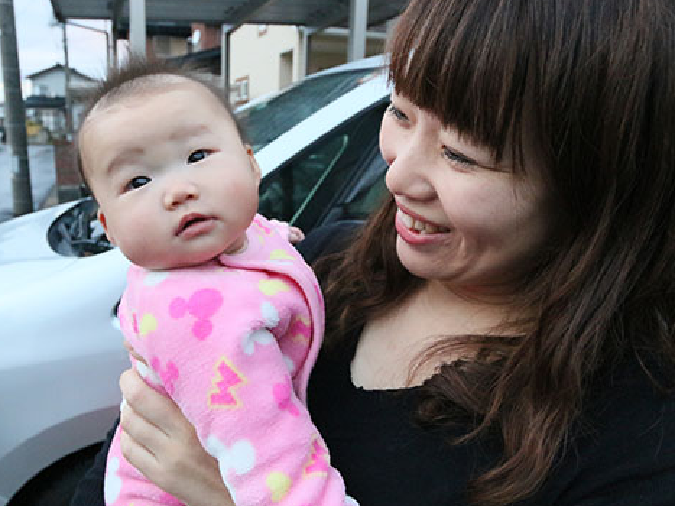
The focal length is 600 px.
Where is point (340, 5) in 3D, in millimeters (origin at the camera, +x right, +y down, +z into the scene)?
(19, -4218, 10215)

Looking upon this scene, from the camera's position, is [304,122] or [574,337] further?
[304,122]

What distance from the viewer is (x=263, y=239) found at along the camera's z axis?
110cm

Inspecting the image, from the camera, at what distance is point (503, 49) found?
800 mm

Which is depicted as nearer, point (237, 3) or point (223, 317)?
point (223, 317)

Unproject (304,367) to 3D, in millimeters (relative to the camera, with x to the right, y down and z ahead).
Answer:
(-60, 197, 1024)

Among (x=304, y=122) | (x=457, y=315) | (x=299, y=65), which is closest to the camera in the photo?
(x=457, y=315)

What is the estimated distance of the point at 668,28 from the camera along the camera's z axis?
0.78 meters

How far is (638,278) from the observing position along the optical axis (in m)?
0.90

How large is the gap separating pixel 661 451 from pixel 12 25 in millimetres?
8402

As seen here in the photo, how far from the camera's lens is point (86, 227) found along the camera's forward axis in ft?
7.60

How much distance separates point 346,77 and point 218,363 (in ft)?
6.68

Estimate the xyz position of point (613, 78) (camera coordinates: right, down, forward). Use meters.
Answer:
(0.34, -0.22, 0.79)

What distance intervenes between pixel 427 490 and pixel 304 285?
371mm

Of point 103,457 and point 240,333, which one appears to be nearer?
point 240,333

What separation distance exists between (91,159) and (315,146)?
1.16 m

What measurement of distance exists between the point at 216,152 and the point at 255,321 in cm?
31

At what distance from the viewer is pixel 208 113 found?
3.37 feet

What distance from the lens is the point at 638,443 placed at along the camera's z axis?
812 mm

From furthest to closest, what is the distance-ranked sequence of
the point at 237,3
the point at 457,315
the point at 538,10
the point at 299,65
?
the point at 299,65
the point at 237,3
the point at 457,315
the point at 538,10

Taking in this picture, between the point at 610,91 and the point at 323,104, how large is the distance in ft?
5.67

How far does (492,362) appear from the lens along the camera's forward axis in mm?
924

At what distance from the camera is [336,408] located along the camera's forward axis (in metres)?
1.02
